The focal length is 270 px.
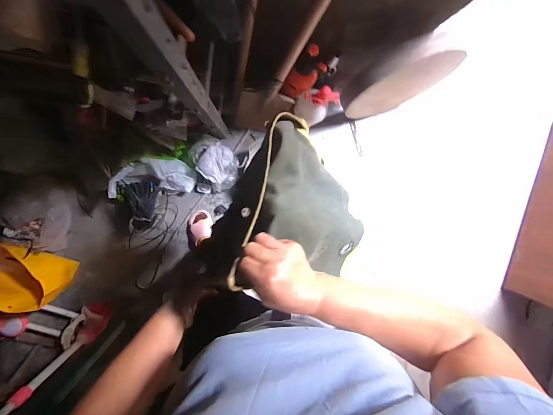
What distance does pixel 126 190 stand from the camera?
110.4 centimetres

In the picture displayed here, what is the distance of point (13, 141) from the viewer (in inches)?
39.50

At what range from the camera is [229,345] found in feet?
0.955

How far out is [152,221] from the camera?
1.194m

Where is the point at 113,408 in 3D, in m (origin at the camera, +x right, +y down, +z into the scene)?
(-0.201, 0.248, 0.328)

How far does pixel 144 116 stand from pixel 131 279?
0.816 metres

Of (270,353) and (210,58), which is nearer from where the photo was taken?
(270,353)

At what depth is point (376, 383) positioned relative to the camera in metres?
0.240

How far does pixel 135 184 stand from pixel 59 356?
70.3cm

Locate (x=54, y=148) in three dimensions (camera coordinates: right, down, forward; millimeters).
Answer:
(-927, -245, 1106)

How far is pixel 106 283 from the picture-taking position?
127.0 centimetres

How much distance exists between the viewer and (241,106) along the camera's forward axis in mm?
1021

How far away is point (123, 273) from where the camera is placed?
1292 millimetres

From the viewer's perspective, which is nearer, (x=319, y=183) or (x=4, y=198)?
(x=319, y=183)

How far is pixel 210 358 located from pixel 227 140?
1090mm

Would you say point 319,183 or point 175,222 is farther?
point 175,222

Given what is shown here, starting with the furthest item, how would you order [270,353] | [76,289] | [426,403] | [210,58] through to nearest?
[76,289], [210,58], [270,353], [426,403]

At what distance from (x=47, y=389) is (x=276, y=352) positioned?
1037 mm

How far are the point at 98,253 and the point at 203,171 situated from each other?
65.1 cm

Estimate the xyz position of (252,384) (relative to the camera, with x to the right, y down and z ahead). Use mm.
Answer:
(-21, 155, 233)

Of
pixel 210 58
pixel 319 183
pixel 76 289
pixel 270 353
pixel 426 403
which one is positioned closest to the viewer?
pixel 426 403

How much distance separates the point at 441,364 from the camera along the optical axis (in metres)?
0.292

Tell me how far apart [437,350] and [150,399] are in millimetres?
397
